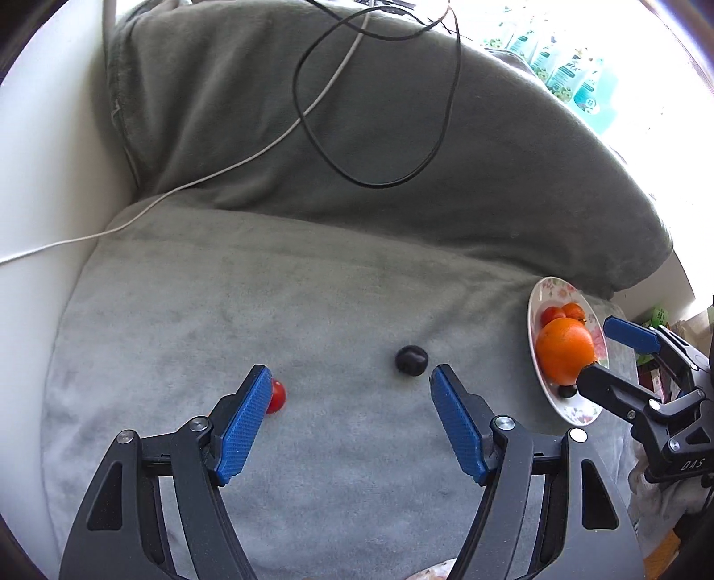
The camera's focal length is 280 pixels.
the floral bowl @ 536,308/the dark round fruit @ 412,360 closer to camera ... The dark round fruit
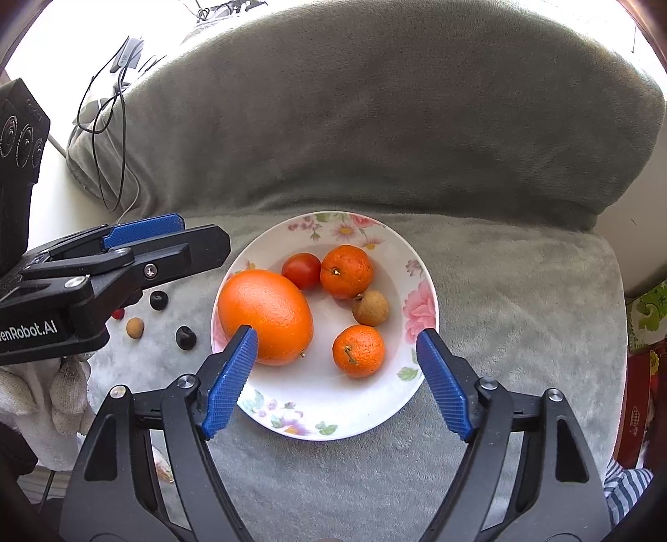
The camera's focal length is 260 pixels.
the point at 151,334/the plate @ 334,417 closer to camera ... The plate @ 334,417
